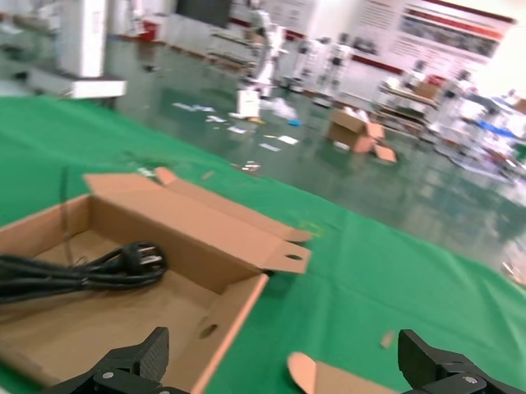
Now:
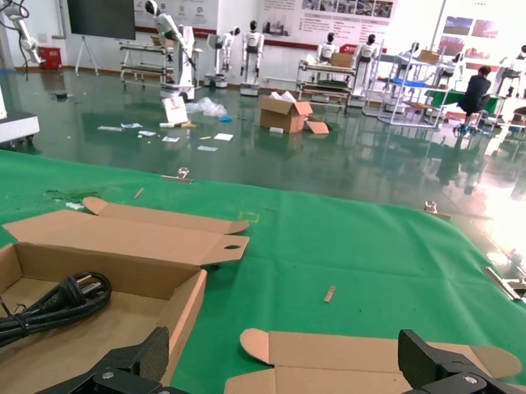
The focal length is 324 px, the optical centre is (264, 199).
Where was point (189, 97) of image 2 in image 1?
[264, 94]
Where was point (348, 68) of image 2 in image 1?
[430, 100]
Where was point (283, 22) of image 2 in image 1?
[375, 41]
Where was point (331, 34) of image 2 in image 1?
[421, 62]
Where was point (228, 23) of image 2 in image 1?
[319, 31]
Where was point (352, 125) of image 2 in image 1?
[419, 159]
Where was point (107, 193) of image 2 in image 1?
[178, 168]
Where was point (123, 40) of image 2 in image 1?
[217, 28]
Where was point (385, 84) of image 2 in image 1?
[466, 124]
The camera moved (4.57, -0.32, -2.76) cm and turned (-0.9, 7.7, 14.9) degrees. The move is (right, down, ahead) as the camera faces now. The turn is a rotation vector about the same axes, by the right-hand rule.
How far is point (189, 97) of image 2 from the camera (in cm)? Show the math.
Match in image 1: (264, 94)
Lens distortion: small
With the camera's turn undone = (264, 94) rotated by (0.9, -7.7, -14.9) degrees = (192, 96)
Shift in x = 192 - 189 = 3 px, too small to triangulate
Depth ≈ 494.7 cm
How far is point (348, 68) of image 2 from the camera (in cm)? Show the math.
Match in image 1: (430, 100)
Lens distortion: small
With the camera's turn undone = (430, 100) rotated by (0.9, -7.7, -14.9) degrees = (350, 67)
Shift in x = 350 - 348 = 2 px, too small to triangulate
Depth ≈ 510.4 cm
